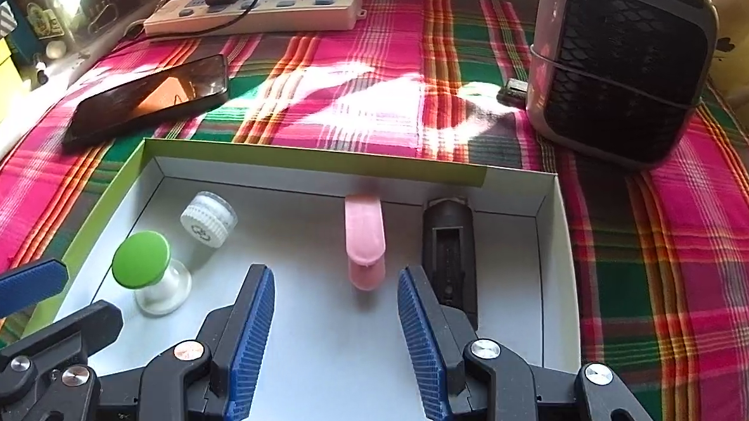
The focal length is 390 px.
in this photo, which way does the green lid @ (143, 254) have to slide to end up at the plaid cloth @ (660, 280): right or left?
right
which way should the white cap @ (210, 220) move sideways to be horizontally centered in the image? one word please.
right
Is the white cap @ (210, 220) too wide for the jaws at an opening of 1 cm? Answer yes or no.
yes
